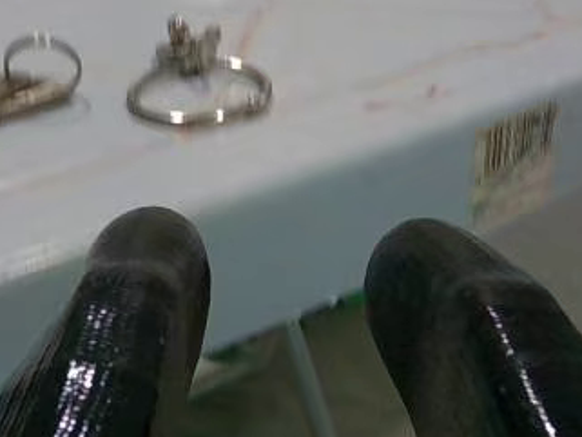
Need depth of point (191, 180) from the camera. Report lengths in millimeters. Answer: ~173 mm
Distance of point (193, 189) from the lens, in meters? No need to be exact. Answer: ~0.17 m
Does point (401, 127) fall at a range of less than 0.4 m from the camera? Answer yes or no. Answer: yes
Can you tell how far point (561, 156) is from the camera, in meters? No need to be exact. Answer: ~0.23 m
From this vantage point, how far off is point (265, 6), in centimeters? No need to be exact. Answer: ~30 cm
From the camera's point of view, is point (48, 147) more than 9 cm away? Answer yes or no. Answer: yes
